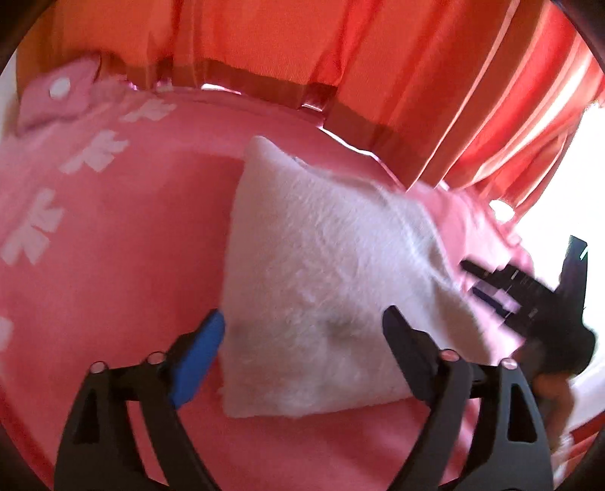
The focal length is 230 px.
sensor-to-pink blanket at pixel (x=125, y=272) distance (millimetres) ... 163
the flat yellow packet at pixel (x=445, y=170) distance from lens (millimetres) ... Not found
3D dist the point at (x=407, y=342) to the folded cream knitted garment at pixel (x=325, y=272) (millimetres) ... 78
